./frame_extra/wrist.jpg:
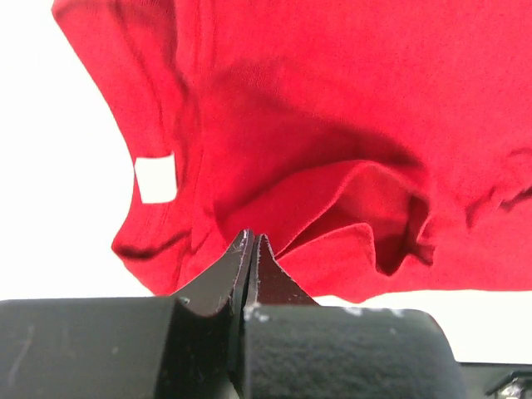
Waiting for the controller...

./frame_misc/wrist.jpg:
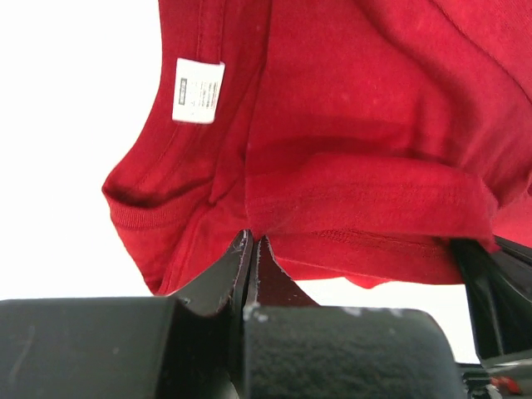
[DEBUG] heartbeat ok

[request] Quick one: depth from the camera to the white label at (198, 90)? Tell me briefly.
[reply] About 14.4 centimetres.
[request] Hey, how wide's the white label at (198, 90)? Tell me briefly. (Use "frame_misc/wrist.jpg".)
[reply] Somewhere near 2.0 centimetres.
